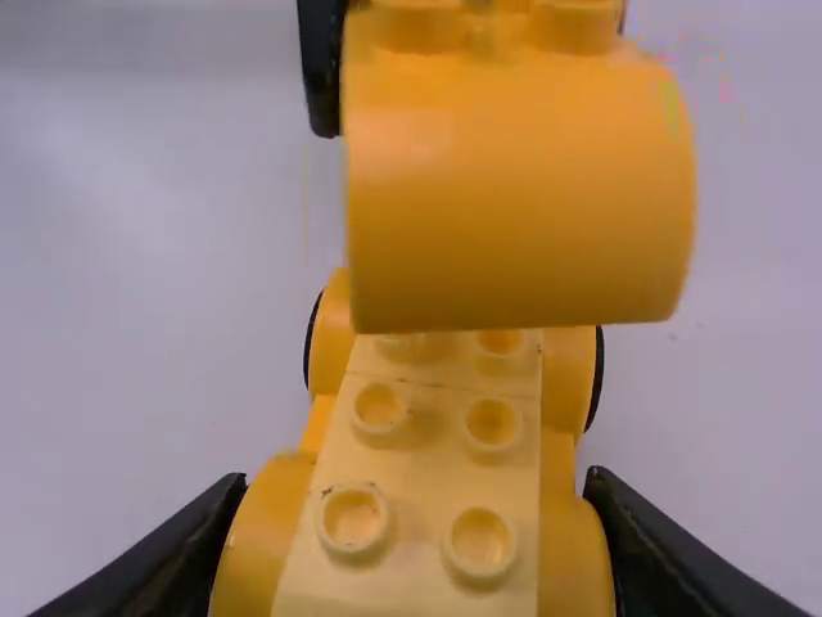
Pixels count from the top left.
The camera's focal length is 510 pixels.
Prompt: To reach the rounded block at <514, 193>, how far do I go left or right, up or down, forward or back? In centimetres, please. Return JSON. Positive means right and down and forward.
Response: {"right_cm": 0.9, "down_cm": -6.3, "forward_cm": -2.4}

